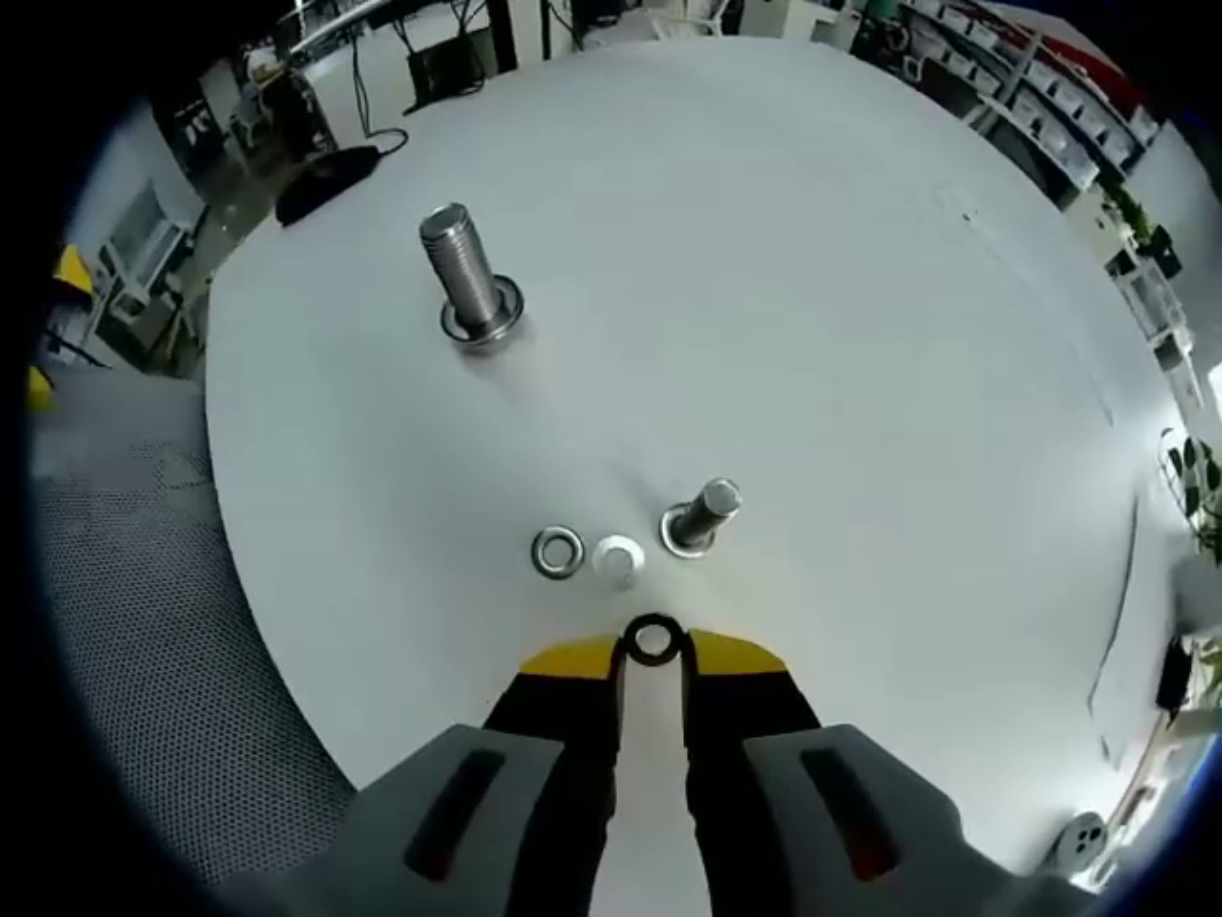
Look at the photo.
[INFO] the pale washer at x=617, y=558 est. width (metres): 0.018
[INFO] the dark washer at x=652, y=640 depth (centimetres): 13.3
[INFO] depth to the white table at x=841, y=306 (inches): 7.2
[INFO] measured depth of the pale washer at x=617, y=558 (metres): 0.145
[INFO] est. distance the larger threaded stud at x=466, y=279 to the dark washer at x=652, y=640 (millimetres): 149
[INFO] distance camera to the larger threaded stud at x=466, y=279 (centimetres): 13.1
